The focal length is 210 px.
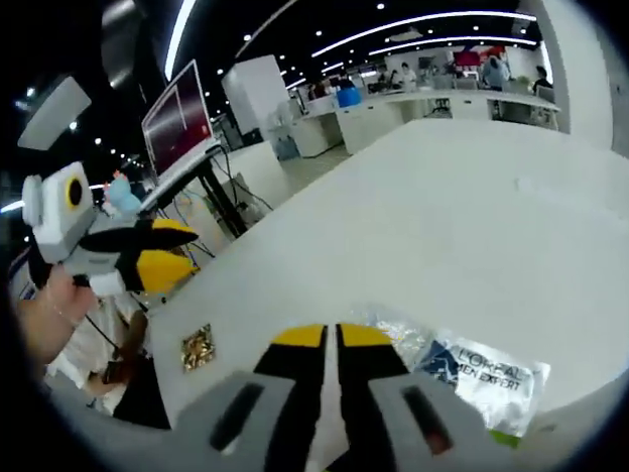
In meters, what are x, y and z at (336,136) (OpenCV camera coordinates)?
(0.383, -1.836, 3.591)

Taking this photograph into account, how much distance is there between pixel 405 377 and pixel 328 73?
21.342 feet

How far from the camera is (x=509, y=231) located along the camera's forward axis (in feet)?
0.593

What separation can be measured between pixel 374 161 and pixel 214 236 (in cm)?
159.0

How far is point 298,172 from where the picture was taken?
3.097 metres

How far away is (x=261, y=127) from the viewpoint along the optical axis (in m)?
3.827

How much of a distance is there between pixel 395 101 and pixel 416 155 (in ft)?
7.217

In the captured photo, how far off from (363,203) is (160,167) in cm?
63.6

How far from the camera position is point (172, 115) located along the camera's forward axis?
42.1cm

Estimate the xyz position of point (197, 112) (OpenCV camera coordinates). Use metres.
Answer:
(-0.294, -0.297, 0.394)

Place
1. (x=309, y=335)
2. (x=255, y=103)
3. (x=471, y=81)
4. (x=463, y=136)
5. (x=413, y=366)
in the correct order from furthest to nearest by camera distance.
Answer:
(x=255, y=103), (x=471, y=81), (x=463, y=136), (x=413, y=366), (x=309, y=335)

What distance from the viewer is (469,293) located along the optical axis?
158mm

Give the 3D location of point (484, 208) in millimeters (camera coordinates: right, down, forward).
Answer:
(242, -38, 229)

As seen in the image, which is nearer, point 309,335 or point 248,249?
point 309,335

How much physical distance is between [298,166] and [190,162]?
3.198 metres

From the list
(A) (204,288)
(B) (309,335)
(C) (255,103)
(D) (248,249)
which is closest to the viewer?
(B) (309,335)

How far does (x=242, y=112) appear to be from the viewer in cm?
382.5

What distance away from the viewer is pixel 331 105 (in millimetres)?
2841

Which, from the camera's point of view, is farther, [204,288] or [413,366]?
[204,288]

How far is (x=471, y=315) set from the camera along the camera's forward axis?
0.141m

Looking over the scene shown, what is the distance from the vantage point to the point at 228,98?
3781 millimetres

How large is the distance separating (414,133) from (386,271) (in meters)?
0.593

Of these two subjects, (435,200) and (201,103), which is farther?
(201,103)
